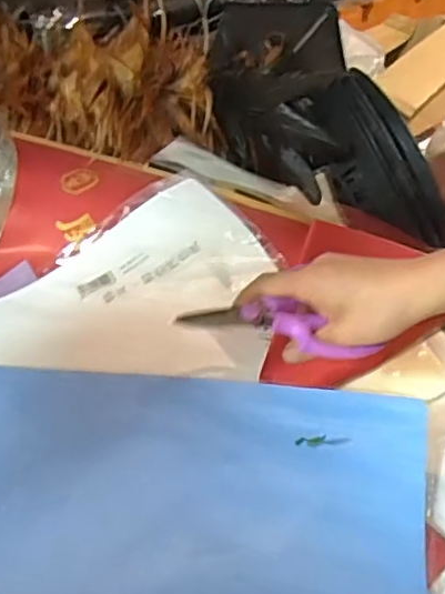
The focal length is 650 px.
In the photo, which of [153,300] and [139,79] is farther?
[153,300]

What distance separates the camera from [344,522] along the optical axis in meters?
0.51

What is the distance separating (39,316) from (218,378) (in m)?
0.20

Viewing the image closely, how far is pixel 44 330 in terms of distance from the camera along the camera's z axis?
644 mm

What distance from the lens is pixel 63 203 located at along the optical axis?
2.289ft

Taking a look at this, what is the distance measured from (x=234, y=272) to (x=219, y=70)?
19.9 cm

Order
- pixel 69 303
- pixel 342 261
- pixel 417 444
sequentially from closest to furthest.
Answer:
pixel 342 261 < pixel 417 444 < pixel 69 303

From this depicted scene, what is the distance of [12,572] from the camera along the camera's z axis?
1.556ft

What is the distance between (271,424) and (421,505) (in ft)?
0.45

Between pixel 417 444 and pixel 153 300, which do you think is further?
pixel 153 300

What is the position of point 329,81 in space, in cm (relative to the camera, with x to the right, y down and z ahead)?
(10.5, -21.2, 64.4)

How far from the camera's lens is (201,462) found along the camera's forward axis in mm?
542

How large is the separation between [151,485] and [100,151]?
1.031 feet

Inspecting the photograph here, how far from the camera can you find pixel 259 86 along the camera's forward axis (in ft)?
2.09

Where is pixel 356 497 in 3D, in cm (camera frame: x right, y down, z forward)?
(10.9, 16.4, 52.2)

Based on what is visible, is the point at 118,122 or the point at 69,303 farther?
the point at 69,303

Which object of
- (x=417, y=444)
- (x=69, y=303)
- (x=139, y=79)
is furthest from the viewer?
(x=69, y=303)

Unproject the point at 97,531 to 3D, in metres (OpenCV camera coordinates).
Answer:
(-0.098, 0.182, 0.501)

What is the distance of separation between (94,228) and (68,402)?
211mm

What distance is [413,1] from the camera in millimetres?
1522

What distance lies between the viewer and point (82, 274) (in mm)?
699

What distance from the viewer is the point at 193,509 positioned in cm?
51.7

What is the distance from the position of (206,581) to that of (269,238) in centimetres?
34.7
